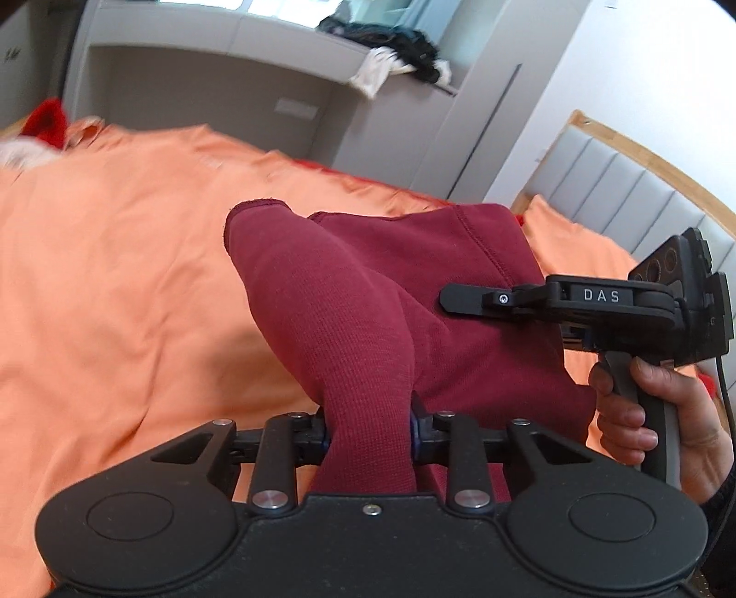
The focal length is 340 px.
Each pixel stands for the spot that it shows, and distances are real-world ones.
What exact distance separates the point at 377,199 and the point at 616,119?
4.593ft

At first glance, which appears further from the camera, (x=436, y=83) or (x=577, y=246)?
(x=436, y=83)

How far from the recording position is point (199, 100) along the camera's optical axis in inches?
59.52

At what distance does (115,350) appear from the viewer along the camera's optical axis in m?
0.24

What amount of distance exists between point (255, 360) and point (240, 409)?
0.05 metres

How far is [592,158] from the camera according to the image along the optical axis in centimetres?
115.5

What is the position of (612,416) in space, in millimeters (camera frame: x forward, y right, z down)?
(181, 157, 65)

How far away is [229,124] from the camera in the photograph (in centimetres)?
169.2

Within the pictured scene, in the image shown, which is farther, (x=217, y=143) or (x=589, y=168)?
(x=589, y=168)

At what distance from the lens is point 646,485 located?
0.173 feet

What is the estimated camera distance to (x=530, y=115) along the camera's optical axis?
1.66 m

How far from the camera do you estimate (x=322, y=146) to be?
1.78m

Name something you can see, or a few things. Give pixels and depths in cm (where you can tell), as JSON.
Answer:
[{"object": "maroon garment", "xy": [349, 323]}, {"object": "orange bedspread", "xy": [115, 284], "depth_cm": 27.5}]

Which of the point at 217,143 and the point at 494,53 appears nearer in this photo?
the point at 217,143

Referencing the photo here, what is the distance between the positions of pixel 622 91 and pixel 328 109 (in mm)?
1705

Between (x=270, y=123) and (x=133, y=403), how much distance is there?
206.2cm

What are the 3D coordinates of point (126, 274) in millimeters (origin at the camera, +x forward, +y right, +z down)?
(289, -263, -46)

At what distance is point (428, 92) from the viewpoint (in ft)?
4.76
